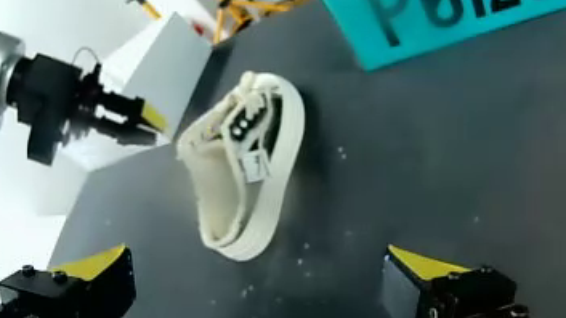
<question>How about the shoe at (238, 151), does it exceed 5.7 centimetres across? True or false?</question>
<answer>true</answer>
